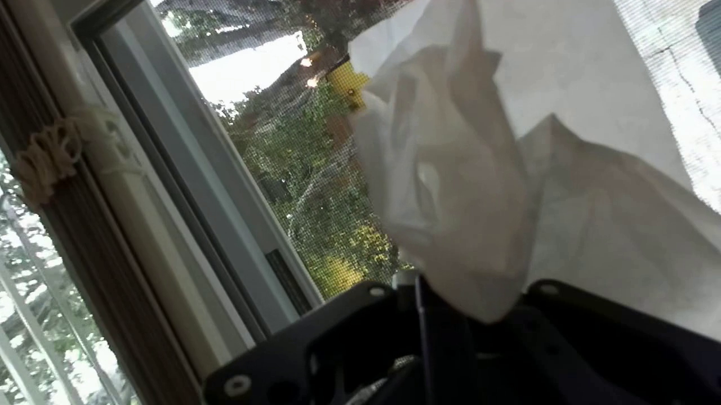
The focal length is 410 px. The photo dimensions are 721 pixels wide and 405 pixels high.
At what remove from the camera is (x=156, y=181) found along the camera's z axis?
0.638 ft

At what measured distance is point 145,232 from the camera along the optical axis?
0.154m

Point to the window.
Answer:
[316, 162]

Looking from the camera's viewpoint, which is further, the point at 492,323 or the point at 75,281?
the point at 75,281

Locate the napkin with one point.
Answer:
(450, 169)

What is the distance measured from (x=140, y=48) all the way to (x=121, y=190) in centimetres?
12.1

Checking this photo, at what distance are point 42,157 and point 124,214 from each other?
3.5 centimetres

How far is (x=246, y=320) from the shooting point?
21.0 cm

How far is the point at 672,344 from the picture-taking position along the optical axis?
3.53 inches

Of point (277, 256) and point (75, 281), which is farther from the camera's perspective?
point (277, 256)

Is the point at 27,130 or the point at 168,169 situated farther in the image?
the point at 168,169

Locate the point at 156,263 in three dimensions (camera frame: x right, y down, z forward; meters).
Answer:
(-0.078, 0.022, 0.155)

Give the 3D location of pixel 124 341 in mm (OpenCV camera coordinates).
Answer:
(-87, 50, 151)

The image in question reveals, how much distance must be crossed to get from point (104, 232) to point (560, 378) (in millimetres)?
151

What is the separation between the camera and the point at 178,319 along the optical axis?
15.7 cm

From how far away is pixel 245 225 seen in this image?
237mm

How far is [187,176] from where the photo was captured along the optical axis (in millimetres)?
221

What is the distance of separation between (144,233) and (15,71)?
78 millimetres

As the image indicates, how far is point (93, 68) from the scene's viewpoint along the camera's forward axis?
205 millimetres
